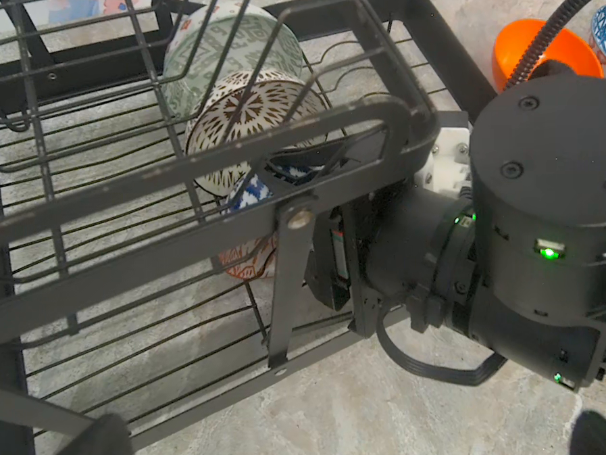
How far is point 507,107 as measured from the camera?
0.138 metres

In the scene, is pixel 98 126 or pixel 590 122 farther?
pixel 98 126

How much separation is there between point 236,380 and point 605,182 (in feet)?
0.954

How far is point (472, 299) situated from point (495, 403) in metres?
0.203

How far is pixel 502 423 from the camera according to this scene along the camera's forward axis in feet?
1.124

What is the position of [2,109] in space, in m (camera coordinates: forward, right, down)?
(0.399, -0.248, -0.095)

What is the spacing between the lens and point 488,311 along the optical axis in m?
0.178

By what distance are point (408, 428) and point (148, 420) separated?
0.597ft

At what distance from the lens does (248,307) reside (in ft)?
1.206

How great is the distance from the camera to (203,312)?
0.368 metres

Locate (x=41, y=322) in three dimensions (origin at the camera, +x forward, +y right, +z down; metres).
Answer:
(0.154, -0.080, 0.026)

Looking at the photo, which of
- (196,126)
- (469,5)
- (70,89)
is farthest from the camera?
(469,5)

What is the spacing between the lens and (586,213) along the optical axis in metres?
0.111

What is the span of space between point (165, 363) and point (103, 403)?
0.144ft

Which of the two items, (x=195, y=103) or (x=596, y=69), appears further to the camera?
(x=596, y=69)

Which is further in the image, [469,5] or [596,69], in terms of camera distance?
[469,5]

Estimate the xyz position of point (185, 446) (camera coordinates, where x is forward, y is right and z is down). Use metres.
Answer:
(0.333, -0.076, 0.136)

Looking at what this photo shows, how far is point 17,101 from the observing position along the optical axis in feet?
1.311

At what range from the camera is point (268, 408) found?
0.344 metres

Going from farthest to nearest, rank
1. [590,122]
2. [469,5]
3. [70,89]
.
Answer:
[469,5] > [70,89] > [590,122]

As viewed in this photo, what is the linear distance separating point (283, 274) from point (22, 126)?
343 mm

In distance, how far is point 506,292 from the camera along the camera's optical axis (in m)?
0.143
